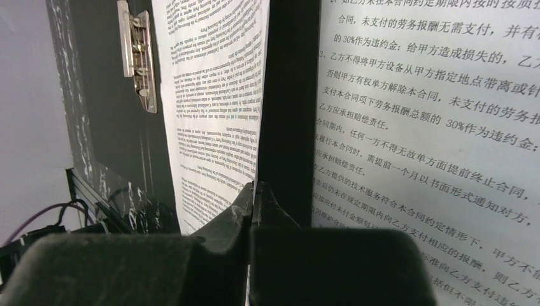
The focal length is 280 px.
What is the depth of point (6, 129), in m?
0.607
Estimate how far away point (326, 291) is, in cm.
3.0
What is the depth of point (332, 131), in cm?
14.9
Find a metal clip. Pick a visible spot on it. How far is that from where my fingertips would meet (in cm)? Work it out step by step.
Where the fingertips would meet: pixel (255, 188), depth ≈ 14.9 cm
Metal clip: pixel (135, 38), depth ≈ 27.7 cm
Forward = object depth − fingertip depth = 27.7 − 14.9 = 12.8 cm
Right of the fingertips ≈ -12.8 cm
Down from the fingertips ≈ -13.6 cm
Distance = √(forward² + right² + down²) = √(12.8² + (-12.8)² + (-13.6)²) = 22.6 cm
